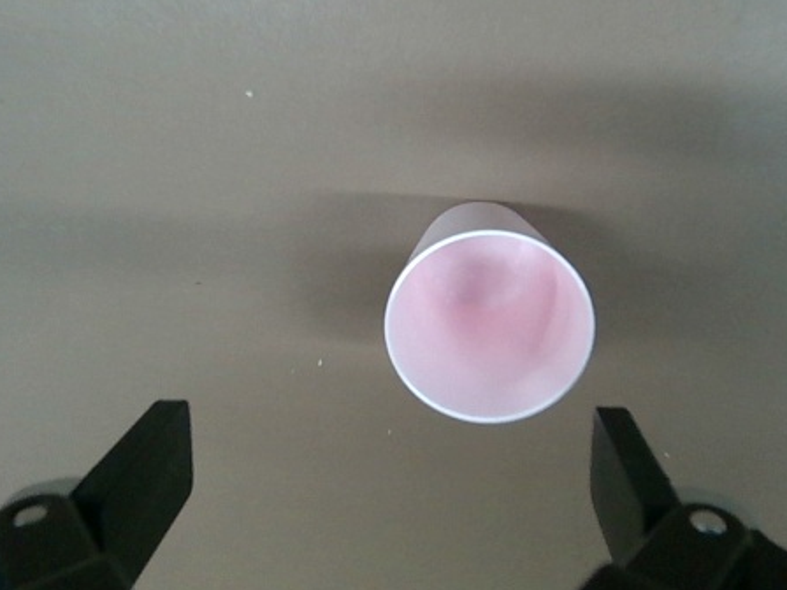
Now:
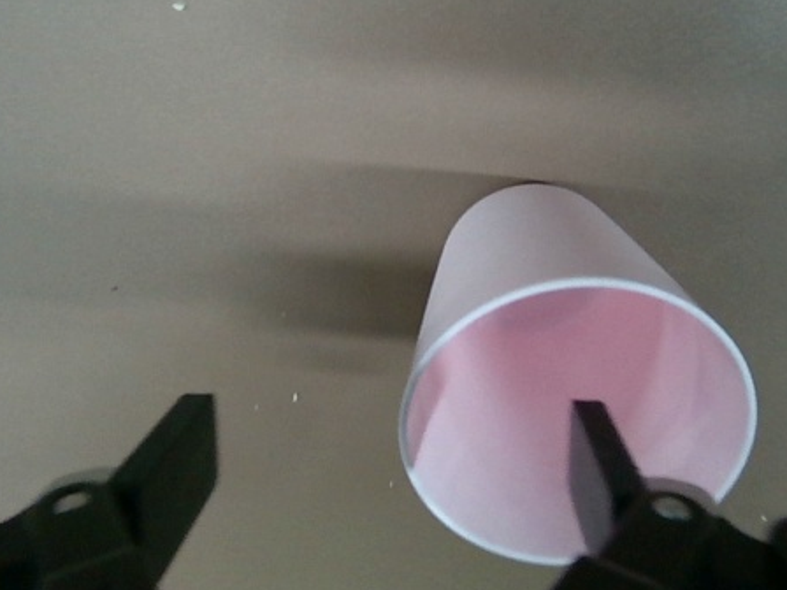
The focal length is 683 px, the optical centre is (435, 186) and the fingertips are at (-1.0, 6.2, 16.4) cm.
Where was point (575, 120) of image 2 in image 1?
[545, 165]
